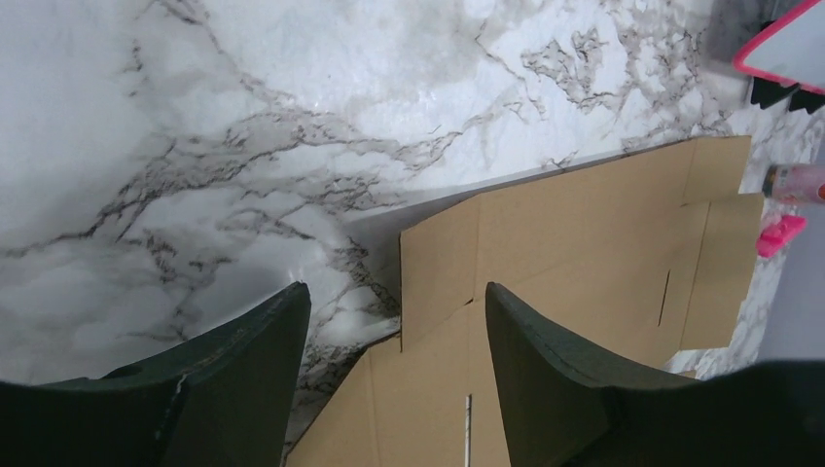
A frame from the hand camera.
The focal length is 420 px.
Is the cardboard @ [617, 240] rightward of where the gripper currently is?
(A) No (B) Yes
B
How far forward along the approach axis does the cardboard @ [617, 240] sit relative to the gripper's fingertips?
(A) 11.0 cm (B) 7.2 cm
A
